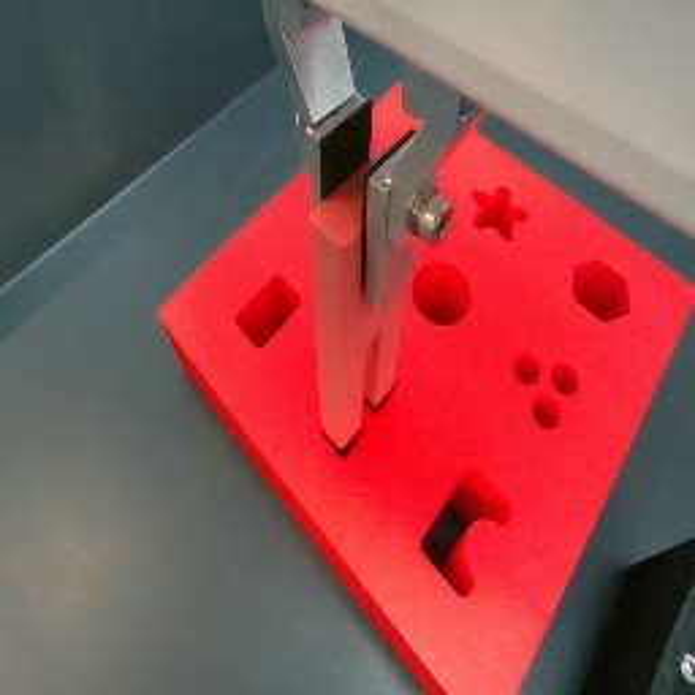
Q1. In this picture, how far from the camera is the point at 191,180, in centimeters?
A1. 36.0 centimeters.

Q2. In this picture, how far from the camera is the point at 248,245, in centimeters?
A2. 26.2 centimeters.

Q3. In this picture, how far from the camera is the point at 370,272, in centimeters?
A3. 13.7 centimeters.

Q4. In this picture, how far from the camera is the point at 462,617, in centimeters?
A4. 17.9 centimeters.

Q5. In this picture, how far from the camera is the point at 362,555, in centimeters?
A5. 19.0 centimeters.

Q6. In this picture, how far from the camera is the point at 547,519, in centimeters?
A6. 19.5 centimeters.

